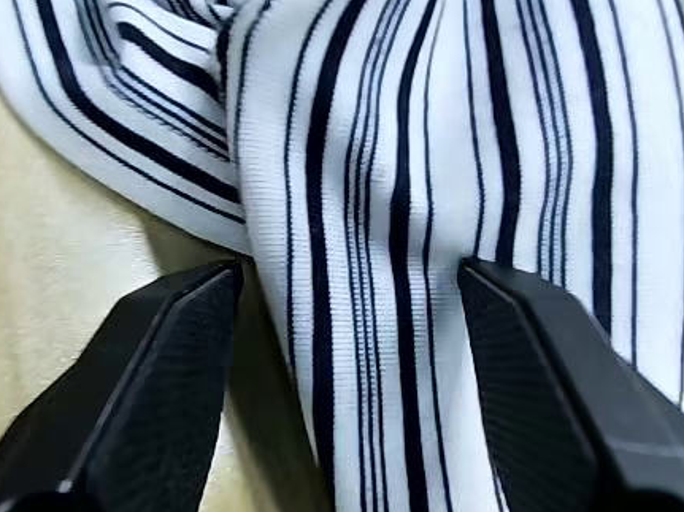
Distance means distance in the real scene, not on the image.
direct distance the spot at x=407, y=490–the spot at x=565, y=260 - 2.4 in.
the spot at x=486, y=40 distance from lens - 4.1 in.
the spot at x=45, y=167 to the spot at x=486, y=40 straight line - 4.0 in.
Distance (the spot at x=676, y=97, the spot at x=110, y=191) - 5.0 in.
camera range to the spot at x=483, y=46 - 4.1 in.
